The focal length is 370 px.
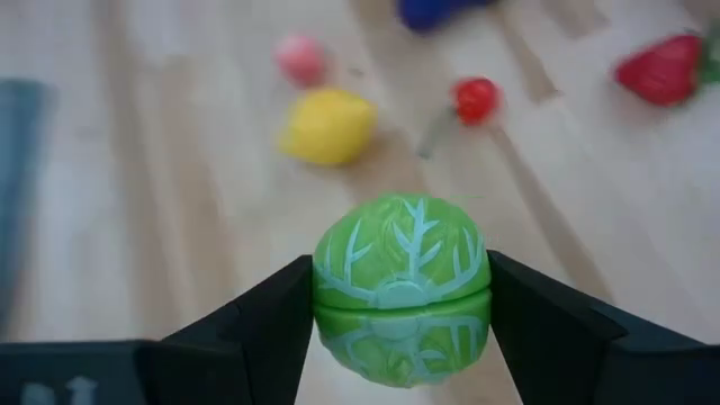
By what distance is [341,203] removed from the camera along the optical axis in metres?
0.226

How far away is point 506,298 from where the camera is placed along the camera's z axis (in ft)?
0.292

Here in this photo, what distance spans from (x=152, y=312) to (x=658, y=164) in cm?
31.6

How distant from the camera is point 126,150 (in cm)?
28.6

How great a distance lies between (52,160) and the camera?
0.306m

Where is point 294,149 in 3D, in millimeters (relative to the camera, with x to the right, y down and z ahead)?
(-41, -34, 216)

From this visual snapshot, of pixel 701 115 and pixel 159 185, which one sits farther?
pixel 159 185

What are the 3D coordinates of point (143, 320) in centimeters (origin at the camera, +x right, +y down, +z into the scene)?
(-15.1, 7.8, 24.8)

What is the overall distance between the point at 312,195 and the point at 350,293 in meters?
0.152

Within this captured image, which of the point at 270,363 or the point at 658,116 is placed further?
the point at 658,116

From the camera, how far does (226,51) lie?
0.279 meters

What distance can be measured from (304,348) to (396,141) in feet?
0.521

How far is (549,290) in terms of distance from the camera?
0.077 m

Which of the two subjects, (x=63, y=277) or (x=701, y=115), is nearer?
(x=701, y=115)

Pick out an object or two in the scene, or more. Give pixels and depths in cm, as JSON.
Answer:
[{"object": "small green cabbage ball", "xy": [402, 286], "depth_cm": 8.3}]

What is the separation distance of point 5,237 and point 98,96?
0.441 feet

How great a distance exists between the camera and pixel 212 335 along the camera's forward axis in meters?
0.060

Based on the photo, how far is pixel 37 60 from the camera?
341mm
